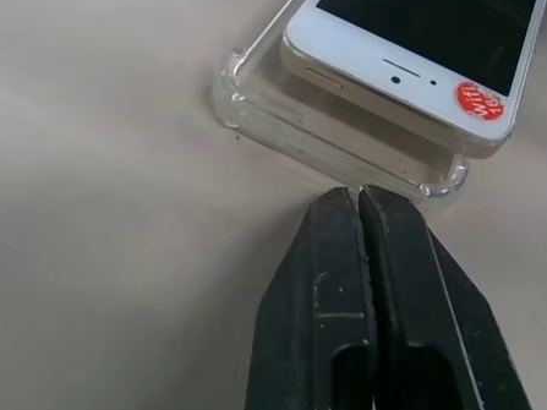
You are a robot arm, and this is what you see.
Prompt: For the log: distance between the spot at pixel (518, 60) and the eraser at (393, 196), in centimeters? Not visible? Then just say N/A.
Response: N/A

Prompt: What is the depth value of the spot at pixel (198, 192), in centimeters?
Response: 10.3 cm.

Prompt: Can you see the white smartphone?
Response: Yes.

